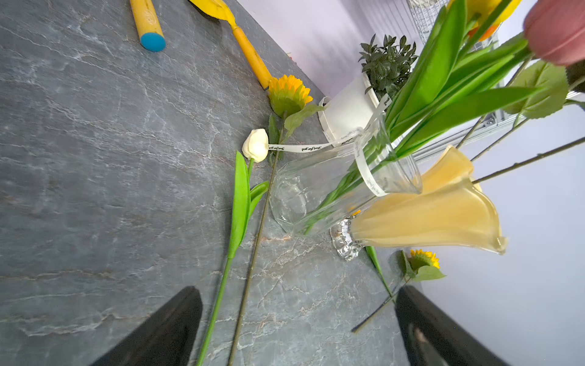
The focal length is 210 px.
To aim the arm at the white tulip, jog it 54 mm to the left and 2 mm up.
In the gripper's forward direction, the gap from the tips to the white tulip measures 209 mm.
